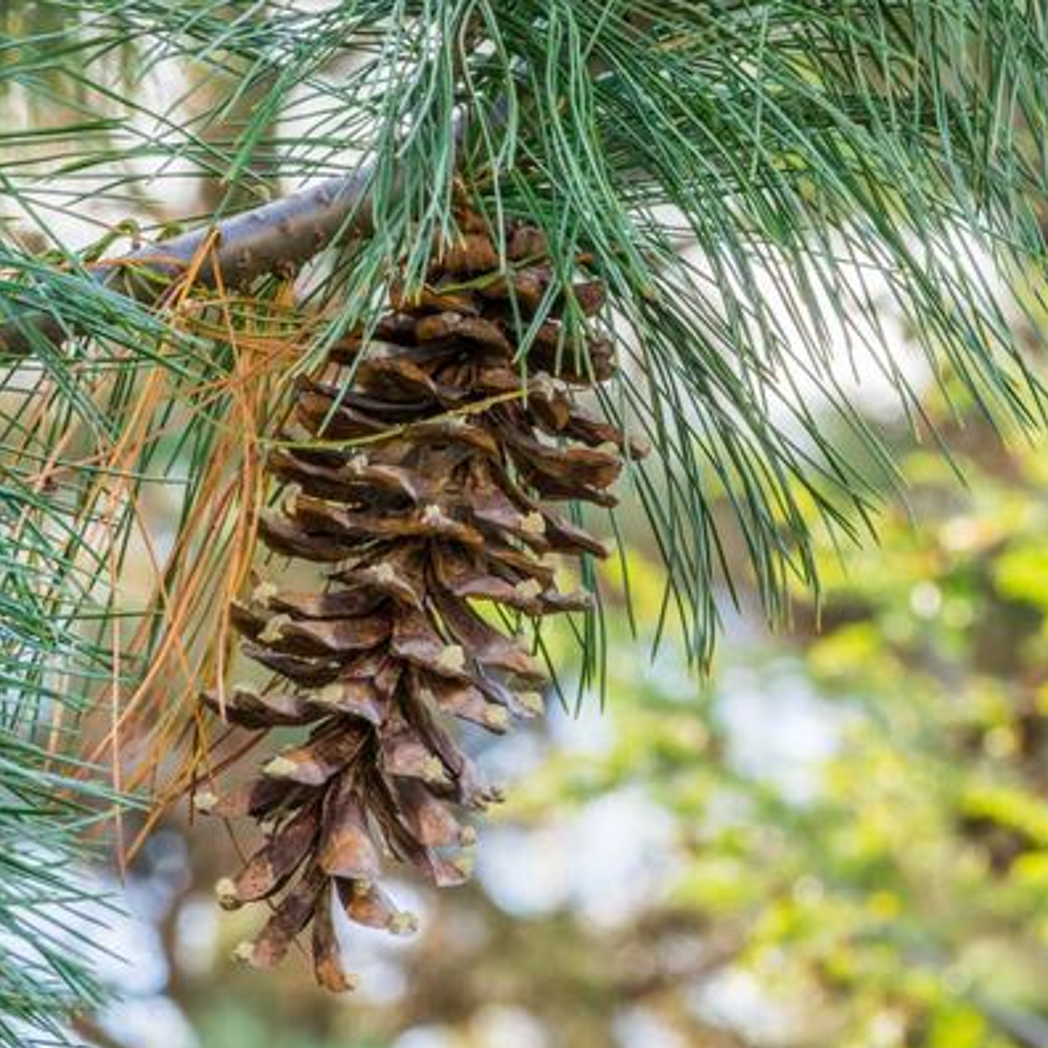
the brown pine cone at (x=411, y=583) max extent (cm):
14.0
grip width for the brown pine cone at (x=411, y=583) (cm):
5.9
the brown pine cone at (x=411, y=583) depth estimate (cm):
51.8
